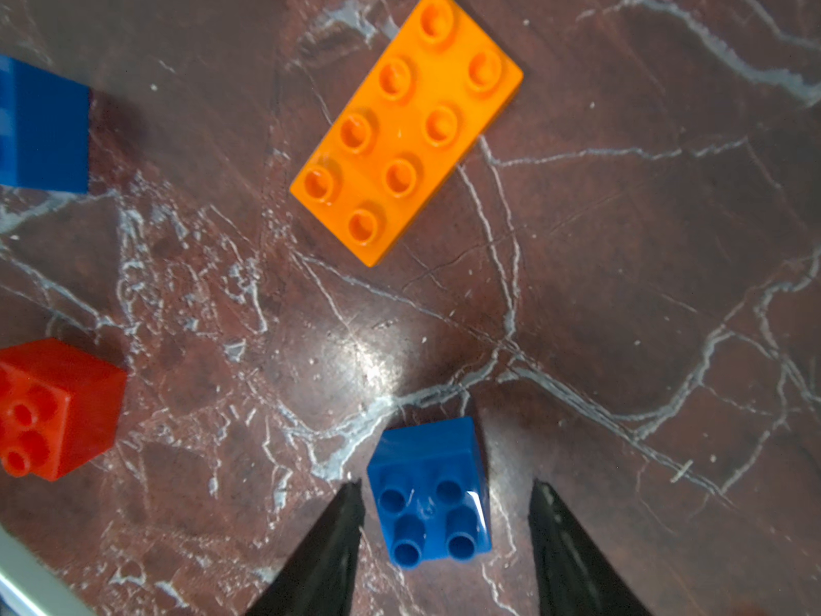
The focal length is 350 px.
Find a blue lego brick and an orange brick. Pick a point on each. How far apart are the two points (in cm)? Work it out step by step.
Blue lego brick: pixel (426, 476), depth ≈ 9.8 cm
Orange brick: pixel (443, 80), depth ≈ 9.1 cm
Offset across the image ≈ 10.1 cm
Depth offset = 9.8 - 9.1 = 0.7 cm
Straight-line distance = √(offset across the image² + depth offset²) = √(10.1² + 0.7²) = 10.1 cm
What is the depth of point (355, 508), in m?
0.088
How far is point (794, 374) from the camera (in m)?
0.104
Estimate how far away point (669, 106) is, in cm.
9.6
